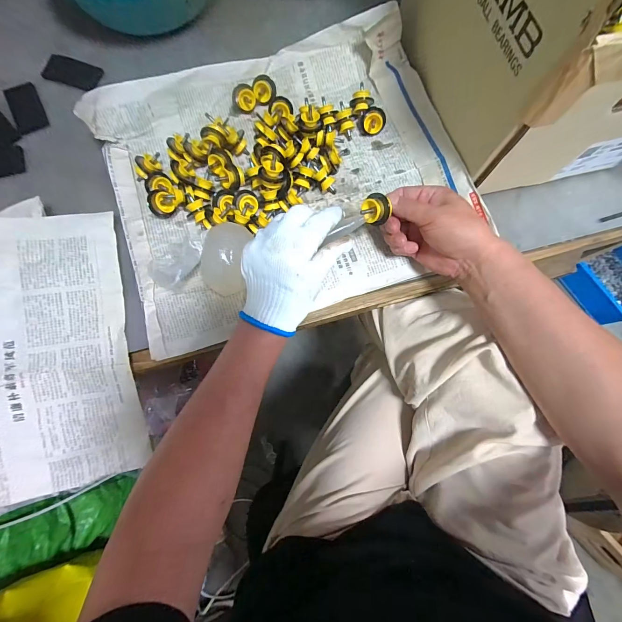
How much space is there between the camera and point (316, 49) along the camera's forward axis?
1.462 feet

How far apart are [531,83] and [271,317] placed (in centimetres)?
32.4

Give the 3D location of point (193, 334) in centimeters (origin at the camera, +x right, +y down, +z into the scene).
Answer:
(-14.4, 2.9, 37.7)

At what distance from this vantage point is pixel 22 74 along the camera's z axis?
0.46m

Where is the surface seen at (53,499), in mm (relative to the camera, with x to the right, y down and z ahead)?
(-504, 370, 603)

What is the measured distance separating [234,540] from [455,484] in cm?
76.7

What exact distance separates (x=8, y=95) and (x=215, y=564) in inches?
42.25

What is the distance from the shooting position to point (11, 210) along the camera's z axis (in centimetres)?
37.6

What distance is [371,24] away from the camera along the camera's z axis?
1.336 feet

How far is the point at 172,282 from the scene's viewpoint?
1.069 ft

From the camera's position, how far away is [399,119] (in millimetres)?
440

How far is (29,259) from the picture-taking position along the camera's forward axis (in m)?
0.37

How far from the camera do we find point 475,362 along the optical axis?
1.133ft

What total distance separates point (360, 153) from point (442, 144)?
0.354 feet

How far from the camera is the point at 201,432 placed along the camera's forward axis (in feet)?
0.97

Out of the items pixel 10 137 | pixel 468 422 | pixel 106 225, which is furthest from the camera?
pixel 10 137

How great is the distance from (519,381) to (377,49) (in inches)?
18.70

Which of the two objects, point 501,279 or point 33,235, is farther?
point 33,235

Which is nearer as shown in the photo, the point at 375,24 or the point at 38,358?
the point at 38,358

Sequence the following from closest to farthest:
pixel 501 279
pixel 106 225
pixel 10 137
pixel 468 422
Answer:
pixel 501 279
pixel 468 422
pixel 106 225
pixel 10 137

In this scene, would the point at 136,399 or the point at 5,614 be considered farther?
the point at 5,614

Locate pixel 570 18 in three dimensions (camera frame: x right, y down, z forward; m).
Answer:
(0.197, -0.221, 0.233)

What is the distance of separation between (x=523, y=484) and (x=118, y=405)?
18.77 inches
